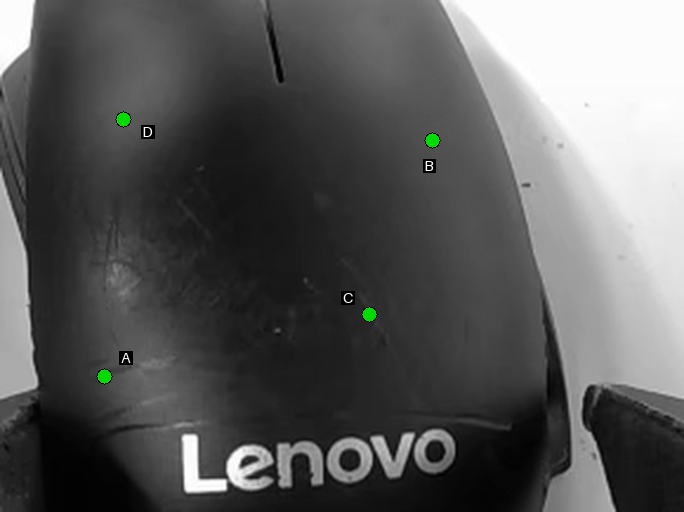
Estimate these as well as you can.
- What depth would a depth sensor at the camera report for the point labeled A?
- 93 mm
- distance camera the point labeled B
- 116 mm
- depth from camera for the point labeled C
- 97 mm
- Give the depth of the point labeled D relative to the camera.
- 112 mm
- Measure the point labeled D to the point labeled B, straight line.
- 38 mm
